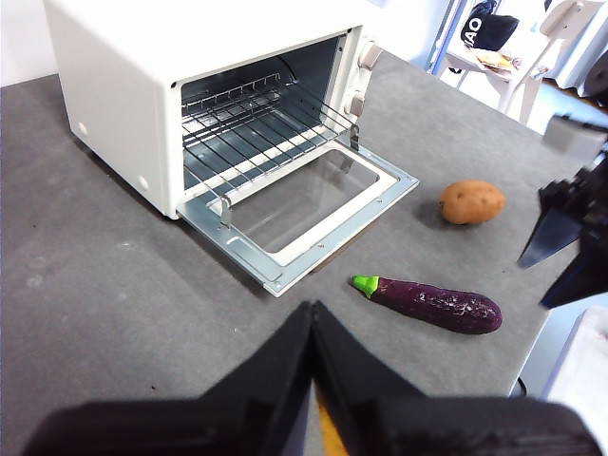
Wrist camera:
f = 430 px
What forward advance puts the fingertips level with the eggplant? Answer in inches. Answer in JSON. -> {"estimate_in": 12.3}
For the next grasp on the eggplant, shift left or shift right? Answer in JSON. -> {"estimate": "right"}
